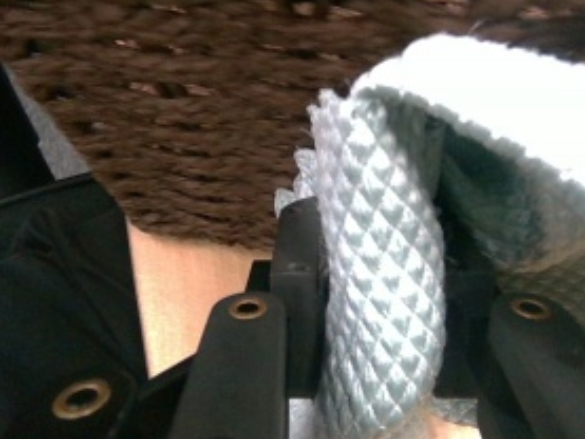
Q1. For my depth test, please say which of pixel (260,93) and the grey quilted cloth near (381,304) is the farther object. Answer in JSON.
A1. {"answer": "pixel (260,93)"}

Q2. how much behind pixel (281,140) is pixel (161,252)
Give it in cm. Answer in JSON.
A2. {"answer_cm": 7.3}

Q3. Distance of the grey quilted cloth near (381,304) relative to pixel (495,24)? Give it in cm. Answer in JSON.
A3. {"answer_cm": 4.3}

Q4. Checking: how far is pixel (556,338) from my camera right now? Give it in cm. Answer in JSON.
A4. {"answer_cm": 6.2}

Q5. Quick one: pixel (55,317) nearer the lens than pixel (395,77)? Answer in JSON.
A5. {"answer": false}

Q6. distance from camera to pixel (495,24)? Give it in cm. Answer in JSON.
A6. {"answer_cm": 6.1}

